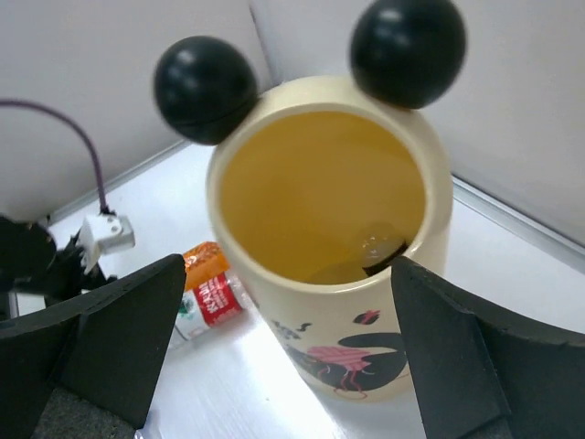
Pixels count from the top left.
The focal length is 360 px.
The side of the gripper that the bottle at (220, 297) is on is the left.
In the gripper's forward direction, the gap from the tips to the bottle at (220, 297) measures 15 centimeters.
